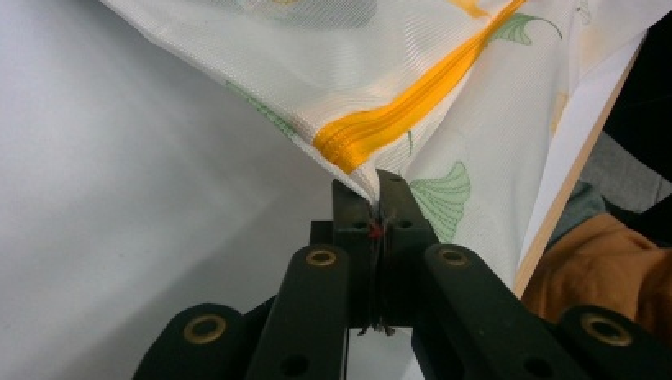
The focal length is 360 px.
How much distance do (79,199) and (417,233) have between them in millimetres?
111

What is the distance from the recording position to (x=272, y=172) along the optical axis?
0.145m

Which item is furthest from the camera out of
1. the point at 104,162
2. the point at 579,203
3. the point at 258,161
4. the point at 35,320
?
the point at 579,203

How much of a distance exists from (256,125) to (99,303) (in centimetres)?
8.6

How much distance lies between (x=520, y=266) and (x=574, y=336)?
126 mm

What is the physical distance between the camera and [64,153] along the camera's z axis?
120mm

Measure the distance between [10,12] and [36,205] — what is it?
0.273ft

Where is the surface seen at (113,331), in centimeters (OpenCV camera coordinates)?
(-6.6, 4.2, 10.4)

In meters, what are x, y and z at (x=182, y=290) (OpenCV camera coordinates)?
(-0.050, 0.033, 0.115)

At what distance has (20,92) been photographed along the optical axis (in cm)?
12.4

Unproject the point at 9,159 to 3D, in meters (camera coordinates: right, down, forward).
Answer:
(-0.107, -0.010, 0.113)

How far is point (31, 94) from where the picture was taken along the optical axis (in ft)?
0.408

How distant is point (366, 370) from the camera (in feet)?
0.410

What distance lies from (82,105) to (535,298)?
0.269 m

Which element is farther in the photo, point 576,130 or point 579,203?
point 579,203

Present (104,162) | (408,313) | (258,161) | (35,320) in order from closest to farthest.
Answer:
(408,313)
(35,320)
(104,162)
(258,161)

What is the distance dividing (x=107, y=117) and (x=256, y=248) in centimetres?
7.4

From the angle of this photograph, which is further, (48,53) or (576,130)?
(576,130)

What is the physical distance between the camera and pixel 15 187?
0.111 meters

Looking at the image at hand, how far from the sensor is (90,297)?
0.346 ft

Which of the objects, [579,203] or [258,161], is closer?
[258,161]

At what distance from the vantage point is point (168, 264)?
11.7 cm

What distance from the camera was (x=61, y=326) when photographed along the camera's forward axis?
10.1 cm
